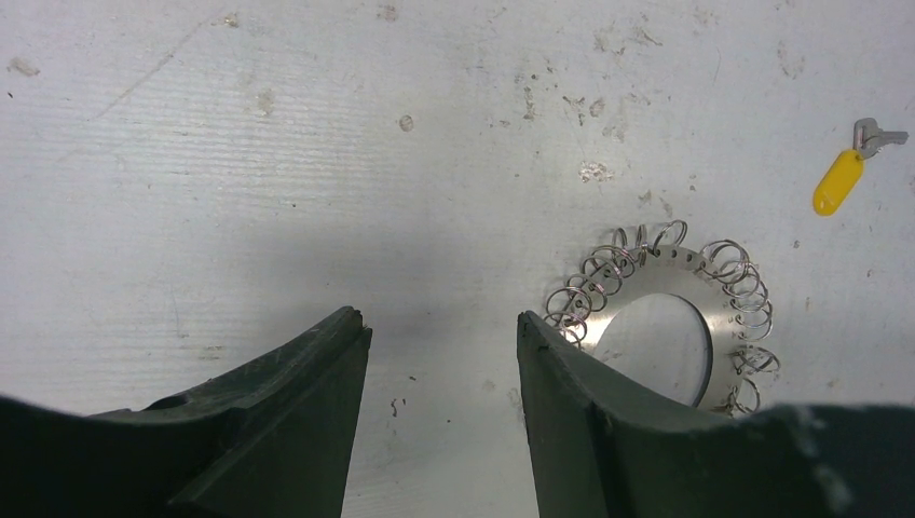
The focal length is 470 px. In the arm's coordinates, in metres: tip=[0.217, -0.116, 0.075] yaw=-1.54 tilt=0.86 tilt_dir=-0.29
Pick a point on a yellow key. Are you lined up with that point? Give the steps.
Yellow key: pixel (846, 169)
Spot straight below the gripper: (393, 290)
Offset right in the image ≈ 0.295 m
Offset up in the image ≈ 0.067 m
Image right, in the arm's axes = (cos(yaw), sin(yaw)) = (cos(-1.54), sin(-1.54)) = (0.031, -1.000)
Image up, in the arm's axes = (-sin(yaw), cos(yaw)) = (1.000, 0.031)
Move = offset right · image right + offset up · image up = 0.295 · (0.031, -1.000) + 0.067 · (1.000, 0.031) = (0.076, -0.293) m
New position = tip + move = (0.217, -0.116) + (0.076, -0.293) = (0.293, -0.409) m
Length of the move = √(0.076² + (-0.293)²) = 0.303 m
Lined up (within 0.02 m)? 0.303 ≥ 0.02, so no
